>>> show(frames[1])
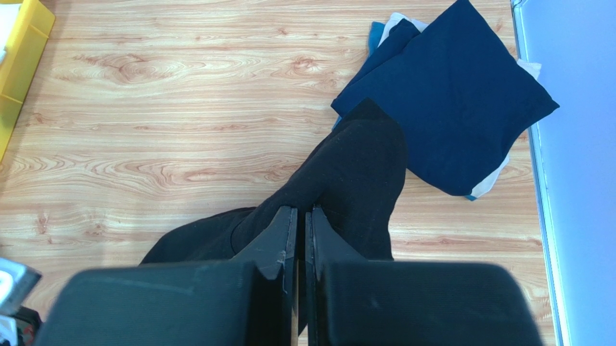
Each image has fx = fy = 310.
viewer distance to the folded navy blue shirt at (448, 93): 42 cm
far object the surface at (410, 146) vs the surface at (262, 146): the surface at (262, 146)
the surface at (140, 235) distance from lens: 48 cm
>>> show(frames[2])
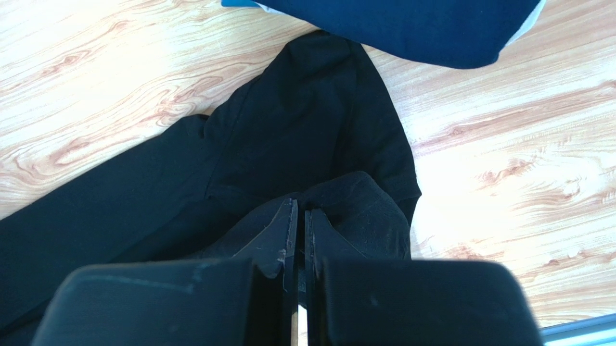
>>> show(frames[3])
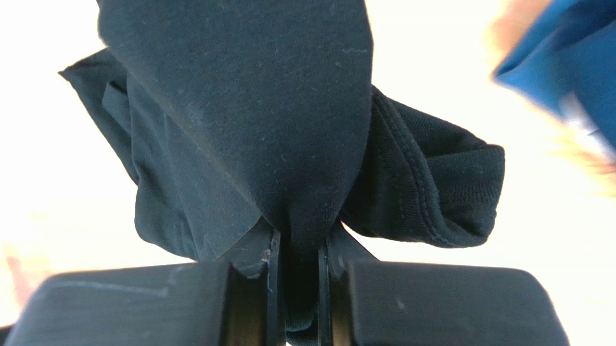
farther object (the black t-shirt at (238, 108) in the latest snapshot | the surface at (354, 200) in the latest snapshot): the surface at (354, 200) in the latest snapshot
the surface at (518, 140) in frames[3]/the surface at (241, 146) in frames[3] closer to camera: the surface at (241, 146) in frames[3]
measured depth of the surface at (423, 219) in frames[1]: 48 cm
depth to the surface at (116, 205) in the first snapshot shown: 49 cm
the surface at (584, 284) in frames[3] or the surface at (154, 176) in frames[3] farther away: the surface at (584, 284) in frames[3]
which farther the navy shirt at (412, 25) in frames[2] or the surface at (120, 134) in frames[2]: the surface at (120, 134) in frames[2]
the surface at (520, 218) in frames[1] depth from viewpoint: 47 cm
